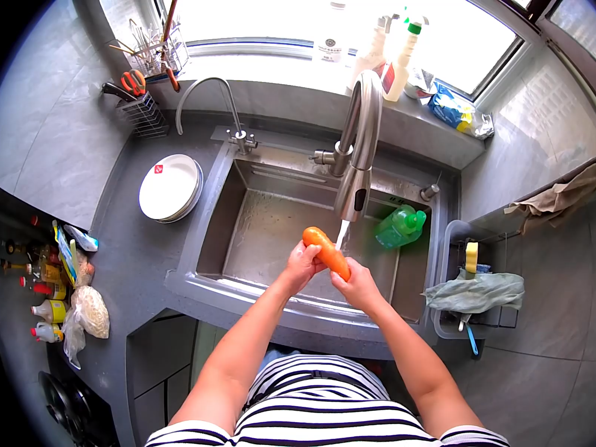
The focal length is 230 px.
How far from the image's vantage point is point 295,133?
679 mm

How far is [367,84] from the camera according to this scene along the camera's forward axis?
0.824ft

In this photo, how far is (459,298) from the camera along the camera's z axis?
0.440m

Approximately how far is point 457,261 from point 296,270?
1.530 ft

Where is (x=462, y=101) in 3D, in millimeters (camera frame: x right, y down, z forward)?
(472, -374, 478)

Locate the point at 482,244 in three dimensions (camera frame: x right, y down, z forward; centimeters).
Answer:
(51.6, 5.4, 49.1)

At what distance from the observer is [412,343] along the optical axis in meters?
0.321

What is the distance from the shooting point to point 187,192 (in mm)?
571

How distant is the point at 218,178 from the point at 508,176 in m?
0.794

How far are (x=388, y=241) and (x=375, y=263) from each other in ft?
1.141

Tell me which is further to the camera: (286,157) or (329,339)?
(286,157)

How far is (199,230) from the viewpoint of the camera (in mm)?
604

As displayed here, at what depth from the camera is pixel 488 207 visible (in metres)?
0.447

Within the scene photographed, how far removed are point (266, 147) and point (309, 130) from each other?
14.3 centimetres

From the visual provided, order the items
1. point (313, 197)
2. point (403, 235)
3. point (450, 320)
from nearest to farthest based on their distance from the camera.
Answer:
point (450, 320) < point (403, 235) < point (313, 197)

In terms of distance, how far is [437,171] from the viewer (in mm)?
654

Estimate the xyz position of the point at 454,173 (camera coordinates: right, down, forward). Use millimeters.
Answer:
(522, -175, 628)

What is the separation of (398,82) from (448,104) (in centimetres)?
17.2

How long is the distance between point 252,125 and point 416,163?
54.6 cm

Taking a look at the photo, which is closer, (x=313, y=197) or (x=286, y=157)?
(x=286, y=157)

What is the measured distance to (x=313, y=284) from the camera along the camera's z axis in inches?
29.61

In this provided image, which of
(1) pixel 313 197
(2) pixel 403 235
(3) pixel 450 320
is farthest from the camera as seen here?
(1) pixel 313 197

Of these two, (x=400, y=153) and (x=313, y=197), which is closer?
(x=400, y=153)
